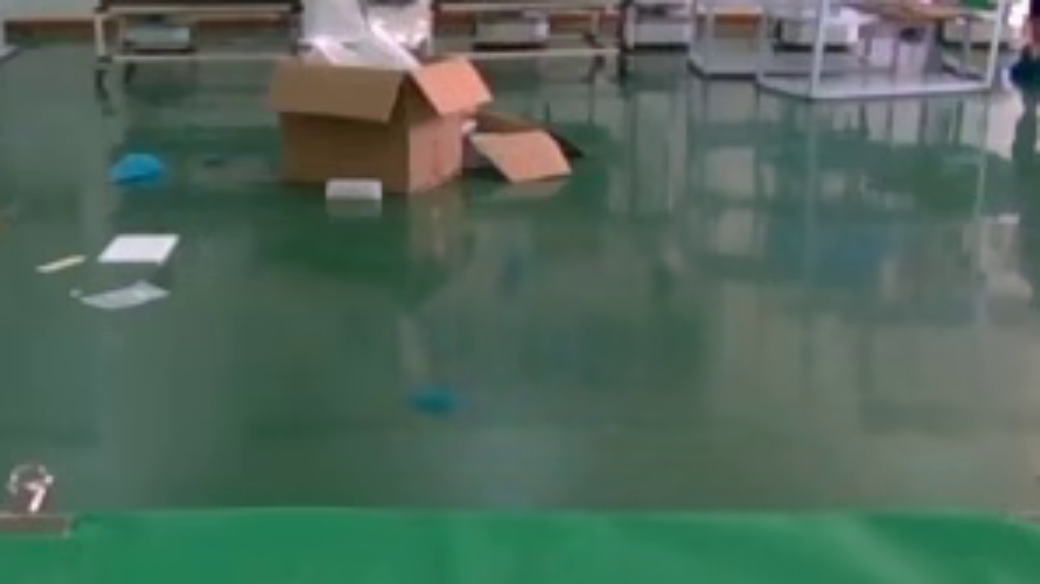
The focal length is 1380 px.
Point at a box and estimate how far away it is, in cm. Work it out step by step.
Position in the image: (355, 120)
Edges: (281, 127), (463, 127)
Span in pixels = 463 − 281 = 182 px
Actual span ≈ 59.3 cm
Distance from the camera = focal length × actual span / span in pixels = 1380 × 59.3 / 182 = 449.6 cm
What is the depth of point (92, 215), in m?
4.33
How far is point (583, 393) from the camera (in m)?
3.04
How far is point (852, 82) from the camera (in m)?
6.13
